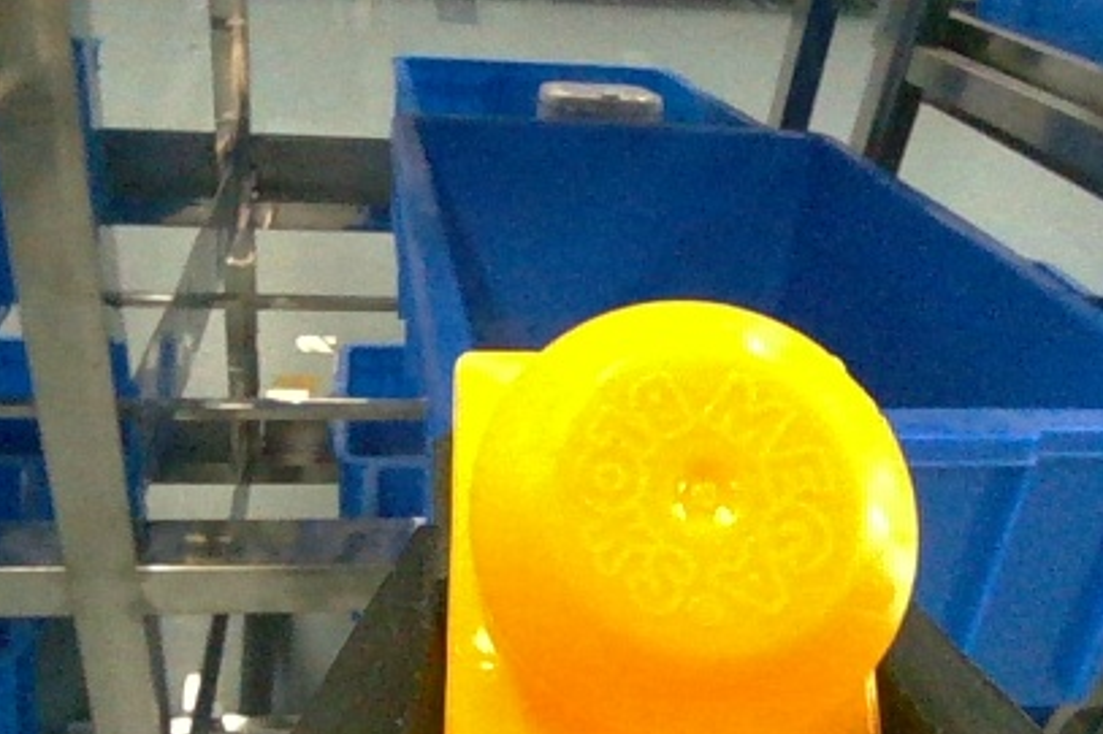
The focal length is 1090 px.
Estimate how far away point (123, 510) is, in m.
0.564
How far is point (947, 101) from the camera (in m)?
1.158
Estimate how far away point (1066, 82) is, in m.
1.029
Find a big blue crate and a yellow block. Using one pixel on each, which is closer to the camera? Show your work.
Big blue crate: pixel (1055, 434), depth ~ 44.0 cm
Yellow block: pixel (681, 491), depth ~ 6.9 cm
Comparison: 6.9 < 44.0
Answer: yellow block
